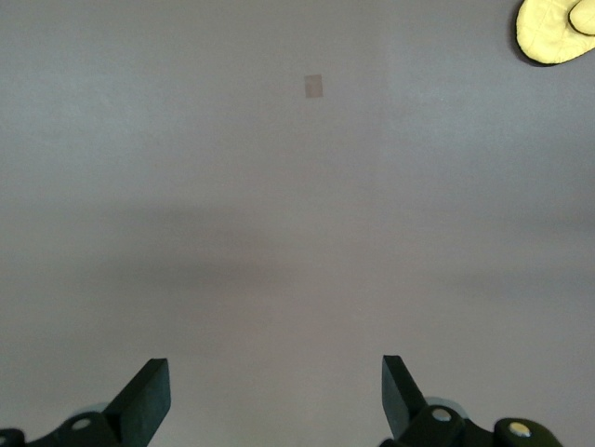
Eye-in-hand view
How far back from the lens is the spot at pixel 384,173, in centimeters? Just the number.
=> 51.3
What's the z-distance of the spot at pixel 384,35 from the camera, in centimeters? Just the number.
=> 47.7
Next, the distance between the spot at pixel 384,173 and the spot at pixel 6,296. Answer in centimeters. Just the number.
=> 62.8
Let me know the depth of the spot at pixel 201,366. Answer in centimeters. Just the number.
=> 58.8
